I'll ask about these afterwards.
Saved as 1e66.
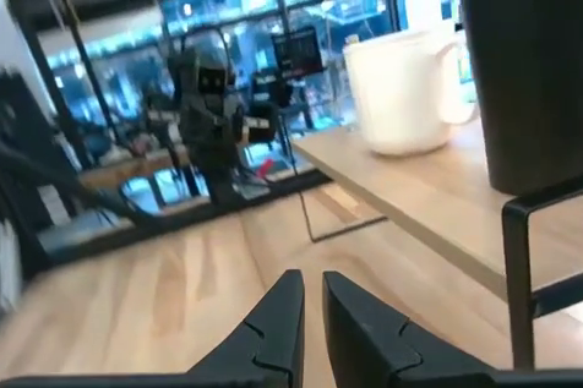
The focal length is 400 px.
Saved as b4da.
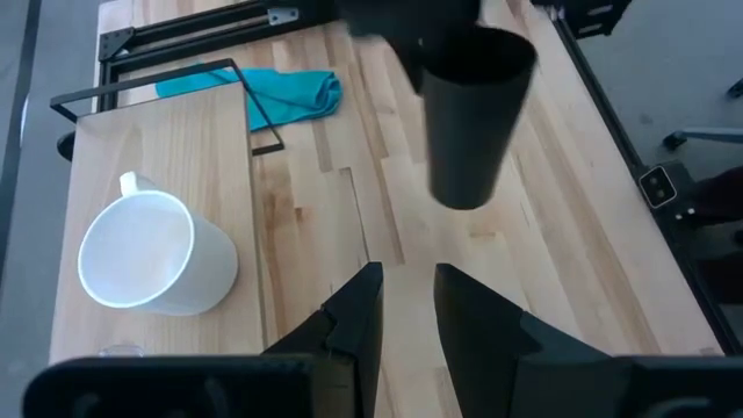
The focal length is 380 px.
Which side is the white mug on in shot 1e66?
right
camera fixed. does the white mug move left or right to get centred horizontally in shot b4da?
right
